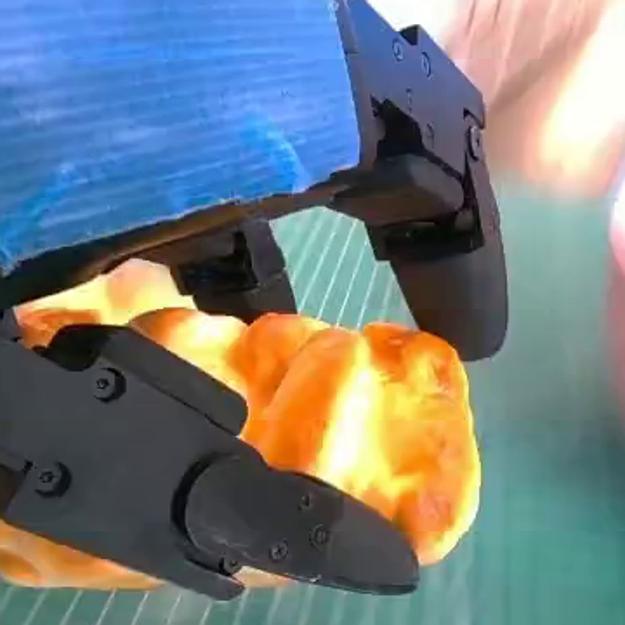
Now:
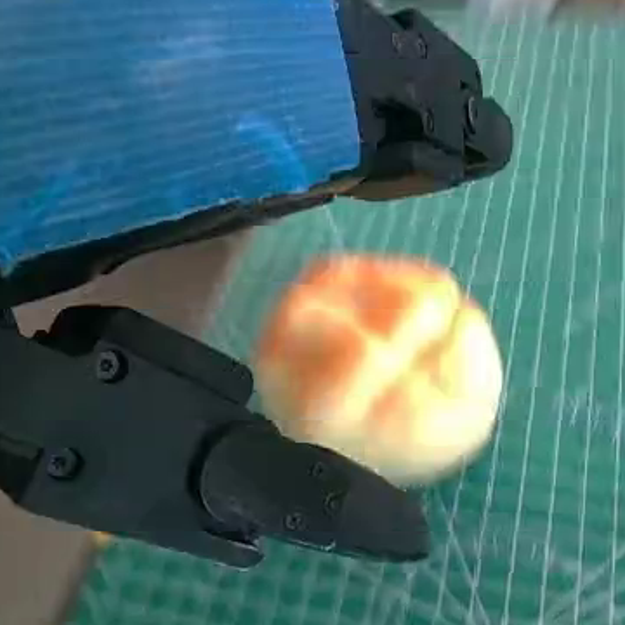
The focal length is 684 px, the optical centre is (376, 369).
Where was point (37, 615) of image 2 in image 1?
out of view
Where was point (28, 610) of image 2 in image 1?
out of view
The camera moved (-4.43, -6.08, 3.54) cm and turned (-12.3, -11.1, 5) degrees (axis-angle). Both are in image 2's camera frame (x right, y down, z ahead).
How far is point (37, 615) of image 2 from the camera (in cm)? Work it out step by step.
Match in image 1: out of view, so can't triangulate
Estimated depth: about 20.2 cm
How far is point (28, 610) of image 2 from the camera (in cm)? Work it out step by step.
Match in image 1: out of view, so can't triangulate
Estimated depth: about 20.3 cm
